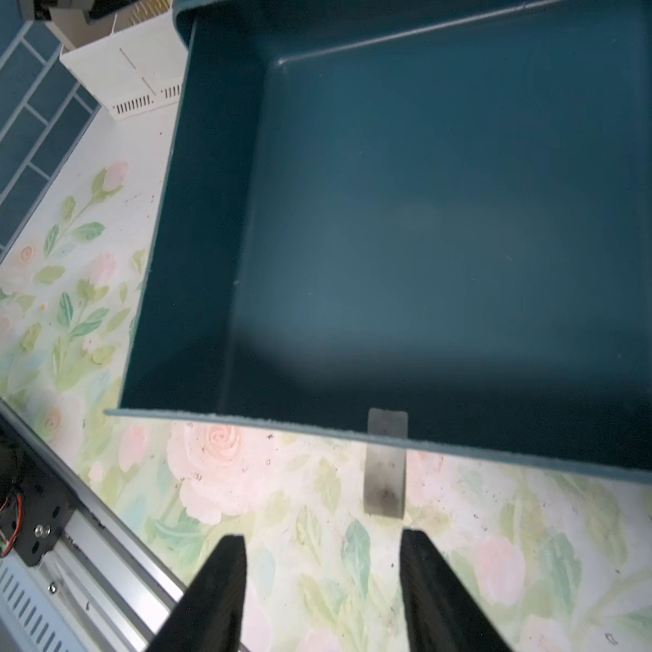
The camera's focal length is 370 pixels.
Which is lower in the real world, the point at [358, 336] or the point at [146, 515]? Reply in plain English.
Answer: Of the point at [358, 336] and the point at [146, 515], the point at [146, 515] is lower.
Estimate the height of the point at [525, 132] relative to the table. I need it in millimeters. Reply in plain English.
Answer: The point at [525, 132] is 164 millimeters above the table.
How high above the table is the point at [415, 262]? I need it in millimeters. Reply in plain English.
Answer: Relative to the table, the height of the point at [415, 262] is 158 millimeters.
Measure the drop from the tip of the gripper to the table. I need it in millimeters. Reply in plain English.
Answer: The tool tip's height over the table is 206 millimeters.
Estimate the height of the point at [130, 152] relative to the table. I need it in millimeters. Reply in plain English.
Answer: The point at [130, 152] is 0 millimeters above the table.
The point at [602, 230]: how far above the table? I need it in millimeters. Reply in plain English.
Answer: The point at [602, 230] is 158 millimeters above the table.
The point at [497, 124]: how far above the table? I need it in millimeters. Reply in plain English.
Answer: Measured up from the table, the point at [497, 124] is at 165 millimeters.
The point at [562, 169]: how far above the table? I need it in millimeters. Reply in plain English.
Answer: Relative to the table, the height of the point at [562, 169] is 162 millimeters.
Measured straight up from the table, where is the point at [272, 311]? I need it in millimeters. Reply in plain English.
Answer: Relative to the table, the height of the point at [272, 311] is 158 millimeters.
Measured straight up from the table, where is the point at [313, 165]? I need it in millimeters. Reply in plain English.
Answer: The point at [313, 165] is 165 millimeters above the table.
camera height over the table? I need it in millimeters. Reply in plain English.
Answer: The lens's height over the table is 308 millimeters.
